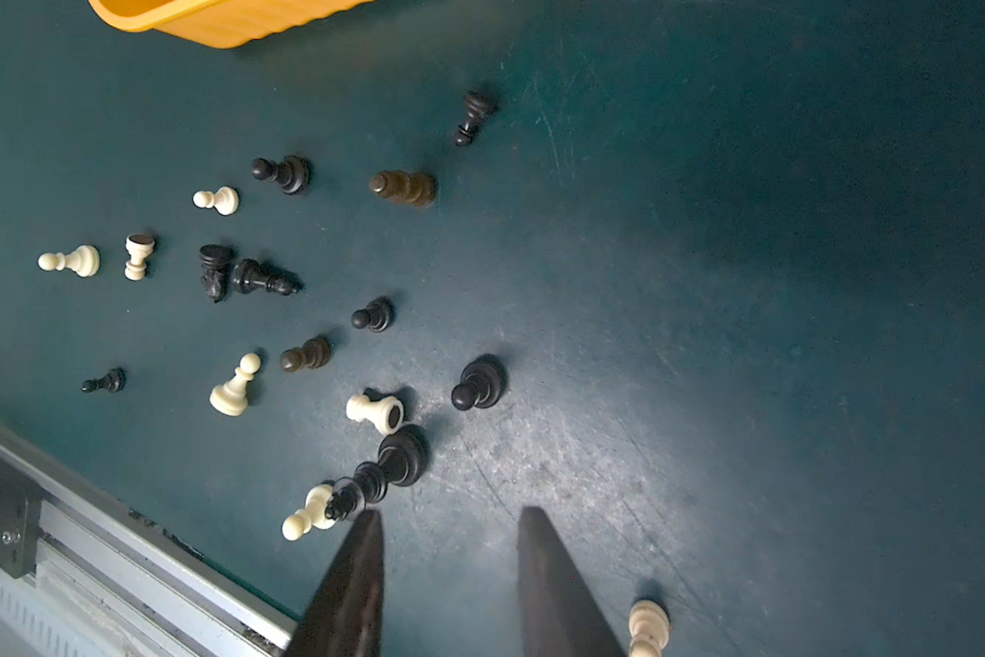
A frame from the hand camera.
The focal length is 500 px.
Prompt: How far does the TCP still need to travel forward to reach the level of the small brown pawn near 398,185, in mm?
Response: 160 mm

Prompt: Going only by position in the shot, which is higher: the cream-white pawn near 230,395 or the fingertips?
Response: The cream-white pawn near 230,395

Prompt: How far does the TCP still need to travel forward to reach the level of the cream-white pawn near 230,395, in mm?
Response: 168 mm

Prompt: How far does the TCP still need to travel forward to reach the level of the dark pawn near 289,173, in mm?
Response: 208 mm

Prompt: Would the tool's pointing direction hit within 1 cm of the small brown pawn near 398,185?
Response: No

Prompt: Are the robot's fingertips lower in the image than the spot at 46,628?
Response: No

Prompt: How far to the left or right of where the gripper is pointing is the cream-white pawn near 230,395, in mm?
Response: Left by 123 mm

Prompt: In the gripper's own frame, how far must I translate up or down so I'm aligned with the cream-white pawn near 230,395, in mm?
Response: Down by 112 mm

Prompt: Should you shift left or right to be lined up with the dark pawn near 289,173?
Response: Left

